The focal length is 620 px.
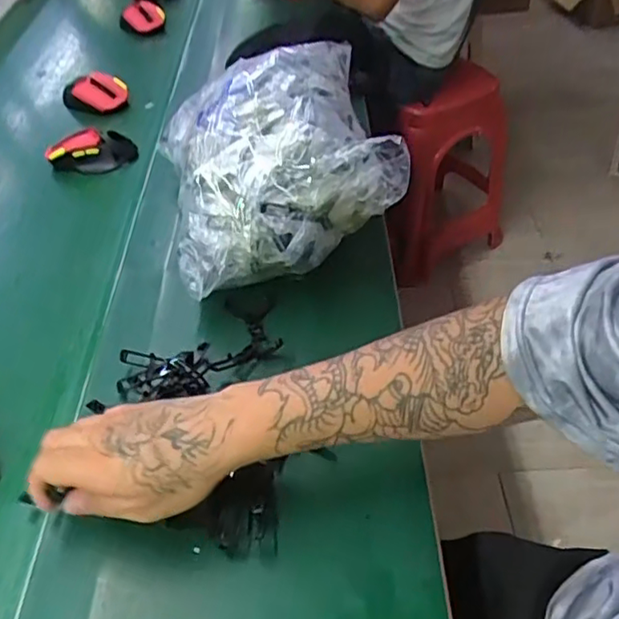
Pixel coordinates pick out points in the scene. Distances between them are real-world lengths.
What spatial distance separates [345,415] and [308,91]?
0.334 m

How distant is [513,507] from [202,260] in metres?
0.871

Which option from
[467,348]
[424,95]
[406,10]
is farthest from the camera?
[424,95]

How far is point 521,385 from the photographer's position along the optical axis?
0.406 metres

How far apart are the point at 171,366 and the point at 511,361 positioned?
30.1 cm

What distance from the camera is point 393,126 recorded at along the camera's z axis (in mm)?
1303

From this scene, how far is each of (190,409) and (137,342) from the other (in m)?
0.179

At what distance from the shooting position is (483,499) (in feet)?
3.883

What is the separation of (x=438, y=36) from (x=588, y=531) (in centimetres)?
93.0

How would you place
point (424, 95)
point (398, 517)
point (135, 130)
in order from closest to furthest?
point (398, 517) → point (135, 130) → point (424, 95)

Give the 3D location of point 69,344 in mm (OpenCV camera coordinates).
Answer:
(-237, 34, 612)

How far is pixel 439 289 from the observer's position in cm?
168.4

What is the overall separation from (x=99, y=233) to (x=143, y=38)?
1.885 feet

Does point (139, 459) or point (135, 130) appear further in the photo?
point (135, 130)

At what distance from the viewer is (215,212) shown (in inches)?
22.22

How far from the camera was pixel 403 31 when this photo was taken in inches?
46.59

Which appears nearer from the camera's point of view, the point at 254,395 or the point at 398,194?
the point at 254,395

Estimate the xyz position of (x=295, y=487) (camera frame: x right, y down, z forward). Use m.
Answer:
(-0.011, 0.143, 0.496)

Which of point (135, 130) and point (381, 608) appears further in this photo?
point (135, 130)

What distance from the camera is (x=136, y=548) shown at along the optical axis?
0.456 m

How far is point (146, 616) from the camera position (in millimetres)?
428

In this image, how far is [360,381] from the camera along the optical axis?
0.426 metres

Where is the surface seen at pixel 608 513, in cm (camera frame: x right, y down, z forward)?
(52.6, 35.9, 109.0)
